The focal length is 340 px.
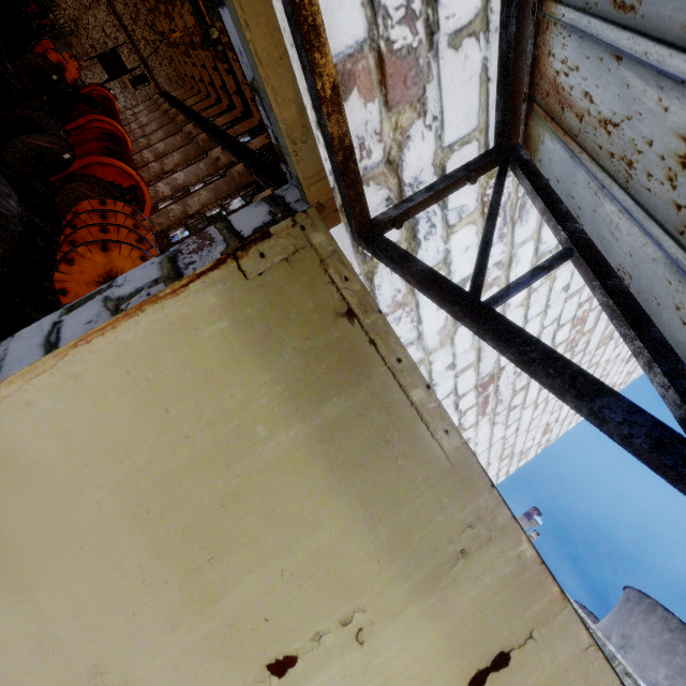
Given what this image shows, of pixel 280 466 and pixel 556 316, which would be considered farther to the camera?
pixel 556 316

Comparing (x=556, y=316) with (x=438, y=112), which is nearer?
(x=438, y=112)

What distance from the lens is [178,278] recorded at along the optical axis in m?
1.36

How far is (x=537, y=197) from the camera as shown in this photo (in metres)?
1.39

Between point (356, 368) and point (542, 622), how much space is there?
1200 mm

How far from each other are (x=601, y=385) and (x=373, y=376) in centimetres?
72

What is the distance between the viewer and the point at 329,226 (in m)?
1.53

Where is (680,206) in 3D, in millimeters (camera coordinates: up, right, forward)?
(306, 756, 769)

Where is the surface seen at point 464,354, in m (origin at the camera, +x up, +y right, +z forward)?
(-0.09, 1.01, 2.84)

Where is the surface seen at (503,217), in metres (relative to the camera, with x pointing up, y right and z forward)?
(0.76, 0.97, 2.07)

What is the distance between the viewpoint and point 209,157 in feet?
67.4

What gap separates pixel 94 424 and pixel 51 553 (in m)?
0.44

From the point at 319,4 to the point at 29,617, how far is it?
2200mm

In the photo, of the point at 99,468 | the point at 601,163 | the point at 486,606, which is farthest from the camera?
the point at 486,606

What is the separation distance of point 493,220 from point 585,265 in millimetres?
408

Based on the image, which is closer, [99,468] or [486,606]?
[99,468]

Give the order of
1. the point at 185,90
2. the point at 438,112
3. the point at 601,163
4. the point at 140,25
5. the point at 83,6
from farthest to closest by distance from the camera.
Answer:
1. the point at 185,90
2. the point at 140,25
3. the point at 83,6
4. the point at 438,112
5. the point at 601,163

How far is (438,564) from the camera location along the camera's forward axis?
129 cm

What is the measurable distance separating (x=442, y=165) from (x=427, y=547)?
1660 millimetres

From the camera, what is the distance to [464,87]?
1.46m

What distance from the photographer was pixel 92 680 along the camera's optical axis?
1.15 metres

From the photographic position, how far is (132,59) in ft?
127

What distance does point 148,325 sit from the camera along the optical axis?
1.28 meters
